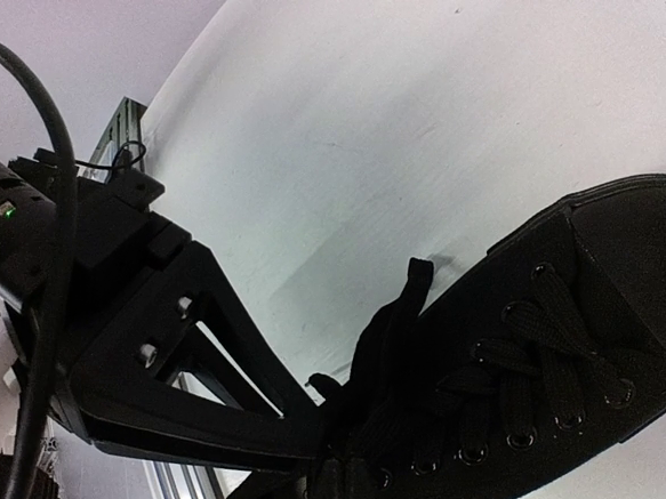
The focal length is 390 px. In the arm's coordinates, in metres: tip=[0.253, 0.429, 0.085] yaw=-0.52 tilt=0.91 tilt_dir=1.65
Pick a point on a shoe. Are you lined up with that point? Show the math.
Shoe: at (630, 263)
Spot straight below the gripper: (414, 449)
Offset right in the picture ≈ 0.074 m
Offset up in the picture ≈ 0.055 m
Picture right, in the arm's axes = (cos(yaw), sin(yaw)) = (cos(-0.52), sin(-0.52)) = (0.868, -0.497)
Picture up, in the arm's axes = (-sin(yaw), cos(yaw)) = (0.497, 0.868)
Move = offset right · picture right + offset up · picture up = 0.074 · (0.868, -0.497) + 0.055 · (0.497, 0.868) = (0.092, 0.011) m
New position = tip + move = (0.253, 0.429) + (0.092, 0.011) = (0.345, 0.440) m
Length of the move = √(0.092² + 0.011²) = 0.093 m
Lined up (within 0.02 m)? 0.093 ≥ 0.02, so no
